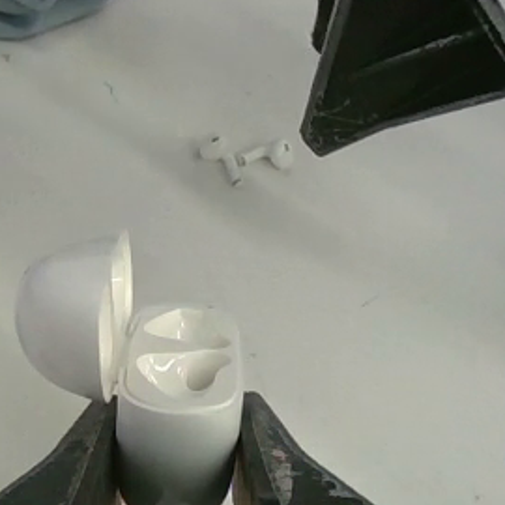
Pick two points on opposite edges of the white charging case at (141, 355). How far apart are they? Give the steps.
Real size ≈ 4.8 cm
Edges: (69, 247), (229, 486)
Apparent size = √((229 - 69)² + (486 - 247)²) = 288 px
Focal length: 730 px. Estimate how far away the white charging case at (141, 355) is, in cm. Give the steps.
Distance = focal length × real size / apparent size = 730 × 4.8 / 288 = 12.2 cm
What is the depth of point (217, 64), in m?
0.43
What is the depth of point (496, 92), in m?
0.22
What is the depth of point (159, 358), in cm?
11.4
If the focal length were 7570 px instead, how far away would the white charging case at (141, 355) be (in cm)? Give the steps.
Distance = focal length × real size / apparent size = 7570 × 4.8 / 288 = 126.2 cm
